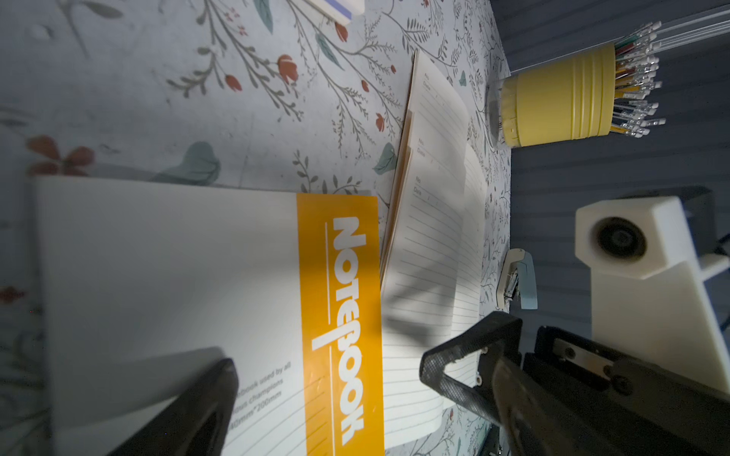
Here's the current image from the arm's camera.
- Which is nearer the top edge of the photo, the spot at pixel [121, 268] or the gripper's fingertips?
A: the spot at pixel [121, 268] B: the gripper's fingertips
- A: the spot at pixel [121, 268]
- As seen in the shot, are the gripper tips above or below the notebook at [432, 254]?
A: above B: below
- B: below
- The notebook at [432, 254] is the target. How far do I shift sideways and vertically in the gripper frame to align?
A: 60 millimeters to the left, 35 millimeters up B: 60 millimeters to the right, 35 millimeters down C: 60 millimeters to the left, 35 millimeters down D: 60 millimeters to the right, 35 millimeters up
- B: 60 millimeters to the right, 35 millimeters down
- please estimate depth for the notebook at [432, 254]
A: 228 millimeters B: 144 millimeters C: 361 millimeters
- A: 228 millimeters
